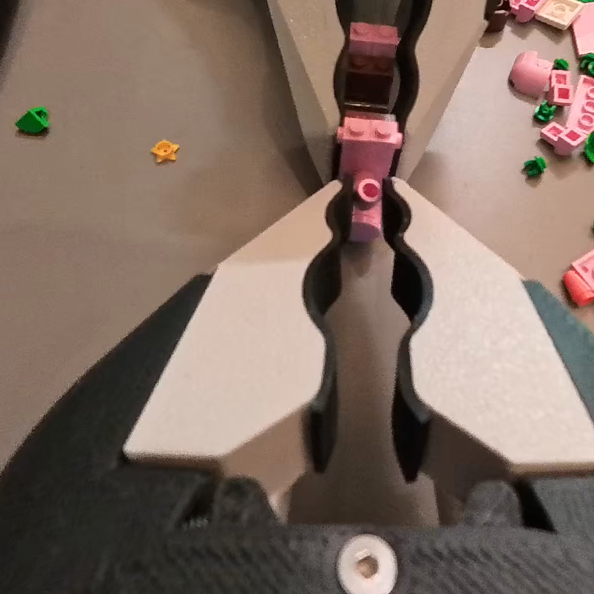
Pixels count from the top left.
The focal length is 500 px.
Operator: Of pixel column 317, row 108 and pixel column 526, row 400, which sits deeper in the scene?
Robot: pixel column 317, row 108
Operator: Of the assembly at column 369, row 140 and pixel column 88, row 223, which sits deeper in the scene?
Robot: pixel column 88, row 223
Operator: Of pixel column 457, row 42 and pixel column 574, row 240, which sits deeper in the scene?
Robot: pixel column 574, row 240
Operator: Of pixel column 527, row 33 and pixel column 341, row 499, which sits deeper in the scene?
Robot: pixel column 527, row 33
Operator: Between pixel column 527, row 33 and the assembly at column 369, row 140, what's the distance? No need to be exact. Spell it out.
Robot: thirteen centimetres
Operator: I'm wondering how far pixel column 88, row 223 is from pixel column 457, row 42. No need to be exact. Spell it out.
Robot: fourteen centimetres
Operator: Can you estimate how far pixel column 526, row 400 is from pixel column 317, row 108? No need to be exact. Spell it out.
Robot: eleven centimetres
